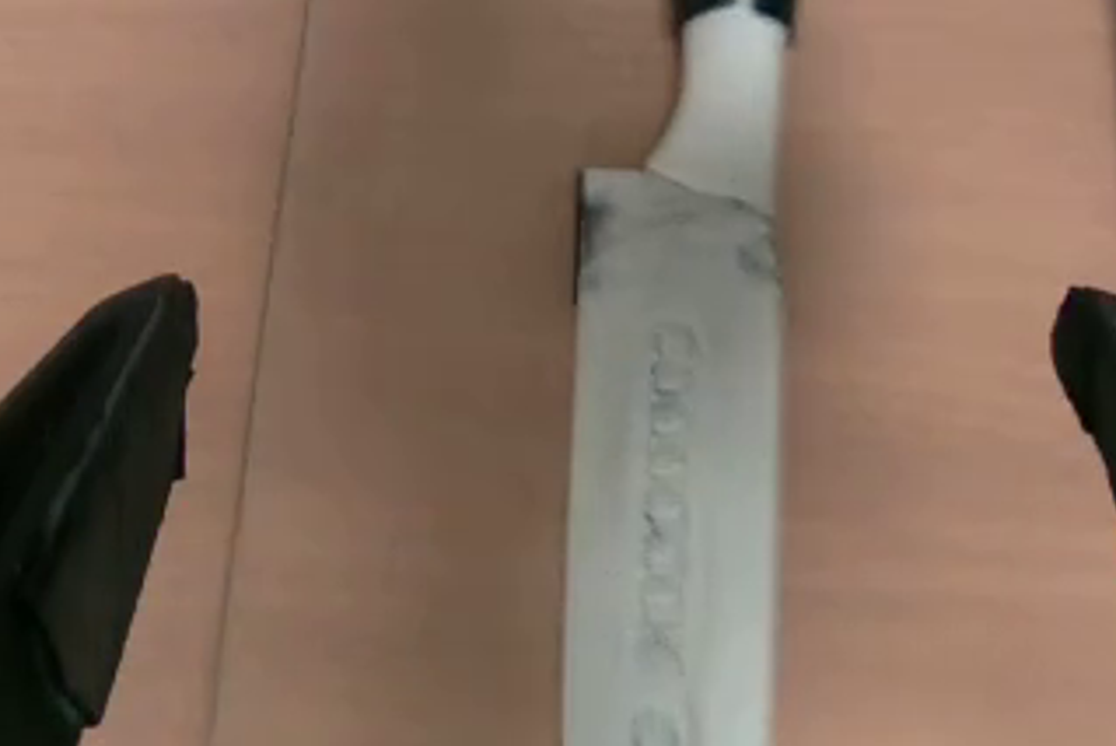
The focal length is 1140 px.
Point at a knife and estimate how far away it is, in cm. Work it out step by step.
Pixel: (680, 309)
Edge pixels: (578, 338), (777, 345)
Apparent span = sqrt((777 - 578)^2 + (345 - 338)^2) = 199 px
Physical span ≈ 4.3 cm
Depth = focal length * physical span / apparent span = 1140 * 4.3 / 199 = 24.6 cm
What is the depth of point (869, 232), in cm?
26.4
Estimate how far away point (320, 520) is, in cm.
24.8
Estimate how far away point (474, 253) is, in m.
0.267
